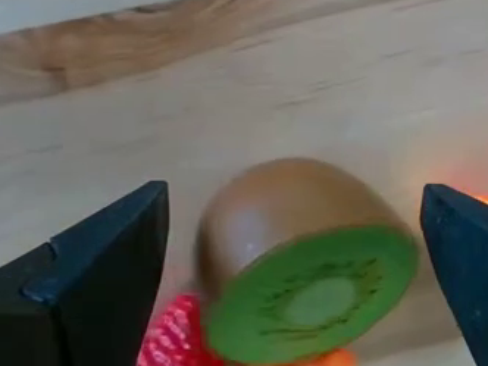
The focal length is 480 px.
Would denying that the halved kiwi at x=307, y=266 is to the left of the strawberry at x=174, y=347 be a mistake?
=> no
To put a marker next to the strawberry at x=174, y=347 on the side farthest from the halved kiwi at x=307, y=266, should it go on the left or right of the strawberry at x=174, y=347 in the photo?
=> left
